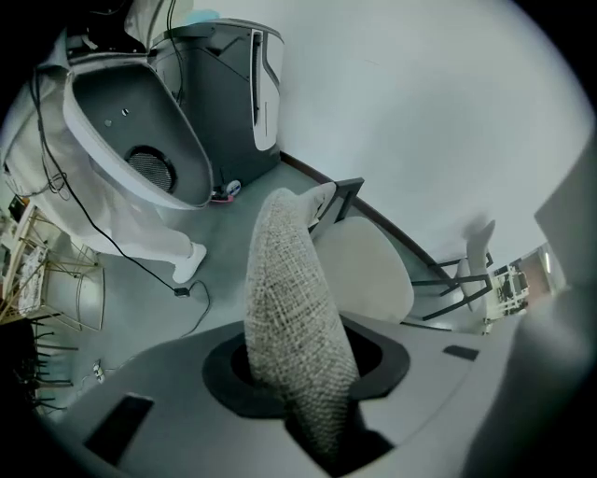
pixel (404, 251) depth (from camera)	1.13 meters
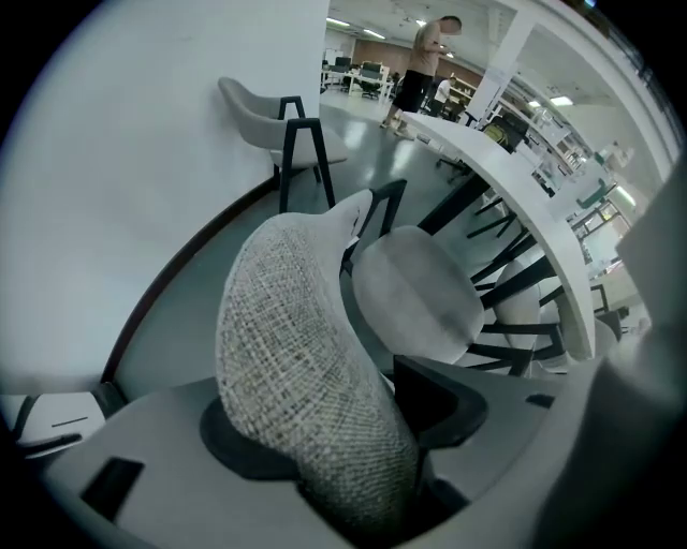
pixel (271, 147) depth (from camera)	0.47 meters
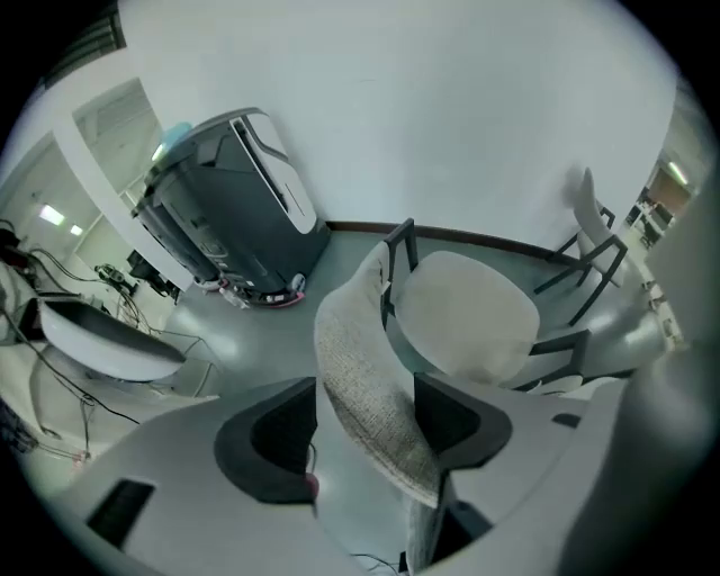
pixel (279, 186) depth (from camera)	0.76 meters
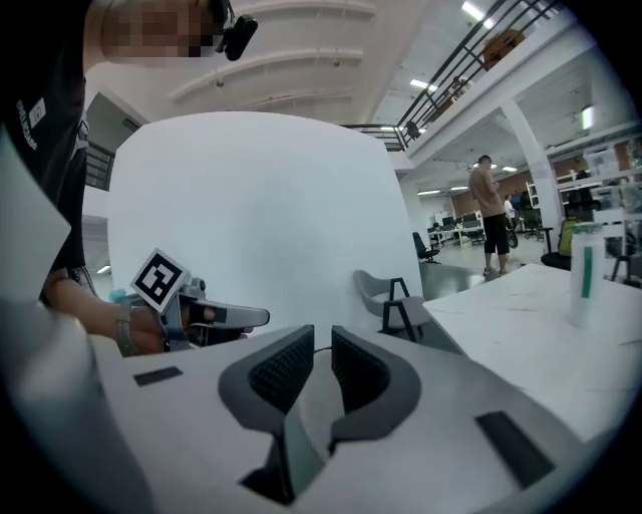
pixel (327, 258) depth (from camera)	1.26 meters
